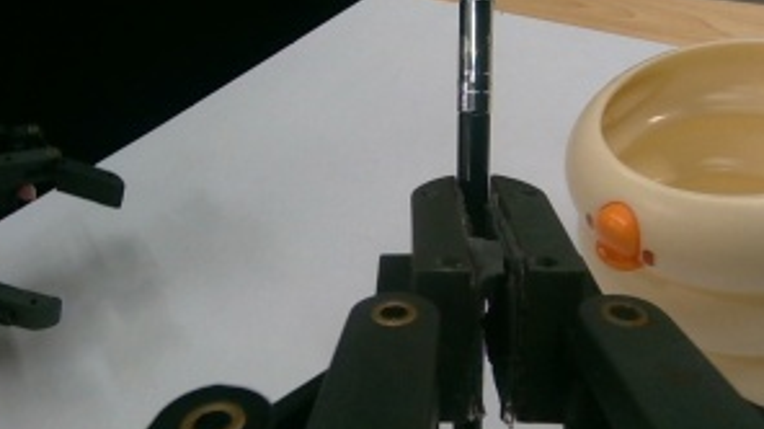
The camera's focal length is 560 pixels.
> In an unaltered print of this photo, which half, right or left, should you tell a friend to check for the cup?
Right.
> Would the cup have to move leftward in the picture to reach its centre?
Yes.
